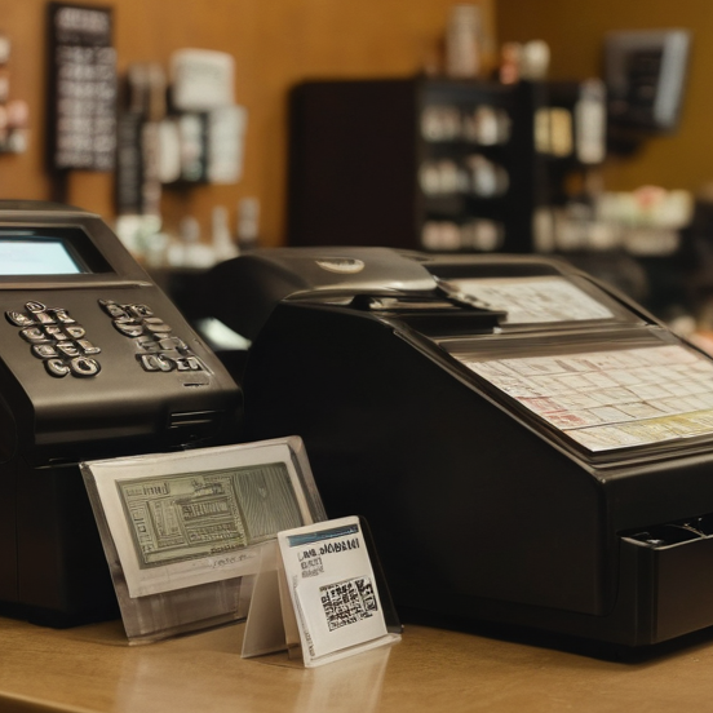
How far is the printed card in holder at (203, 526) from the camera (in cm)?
108.0
